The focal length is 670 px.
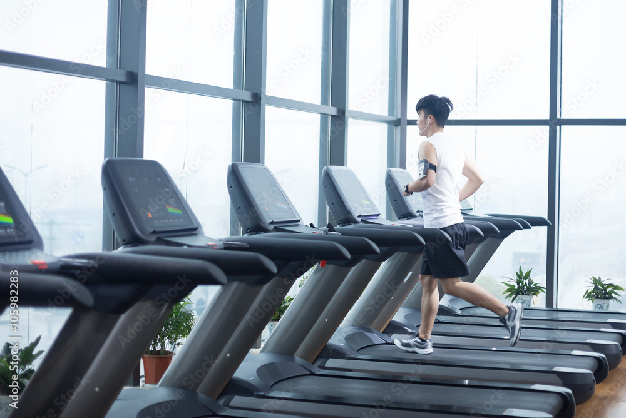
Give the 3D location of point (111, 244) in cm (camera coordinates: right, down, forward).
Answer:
(-99, 18, 327)

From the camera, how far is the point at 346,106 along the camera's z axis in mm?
5355

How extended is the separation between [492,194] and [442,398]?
3825mm

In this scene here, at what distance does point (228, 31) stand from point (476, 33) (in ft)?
10.2

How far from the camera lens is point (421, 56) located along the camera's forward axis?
21.4 ft

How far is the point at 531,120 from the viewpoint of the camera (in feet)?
20.2

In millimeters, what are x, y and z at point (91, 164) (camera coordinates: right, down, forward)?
(-1066, -212, 3201)

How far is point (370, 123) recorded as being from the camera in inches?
241

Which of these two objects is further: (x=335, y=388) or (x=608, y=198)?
(x=608, y=198)

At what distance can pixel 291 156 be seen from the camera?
4.86 metres

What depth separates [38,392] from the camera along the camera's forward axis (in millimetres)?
1767

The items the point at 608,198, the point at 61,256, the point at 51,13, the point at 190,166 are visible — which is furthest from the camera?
the point at 608,198

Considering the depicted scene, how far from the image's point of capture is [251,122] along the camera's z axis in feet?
13.8

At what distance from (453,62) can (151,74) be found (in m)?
3.71

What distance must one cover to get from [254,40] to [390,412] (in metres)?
2.52

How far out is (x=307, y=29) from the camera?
514cm

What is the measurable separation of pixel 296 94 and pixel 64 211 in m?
2.30

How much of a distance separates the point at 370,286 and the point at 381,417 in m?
1.36

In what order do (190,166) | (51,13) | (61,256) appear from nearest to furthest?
(61,256)
(51,13)
(190,166)

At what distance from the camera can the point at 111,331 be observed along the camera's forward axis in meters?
1.85

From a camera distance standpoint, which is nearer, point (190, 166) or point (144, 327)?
point (144, 327)

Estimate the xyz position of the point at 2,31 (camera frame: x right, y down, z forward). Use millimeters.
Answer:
(-1280, -731, 2744)

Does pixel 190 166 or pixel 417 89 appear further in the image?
pixel 417 89
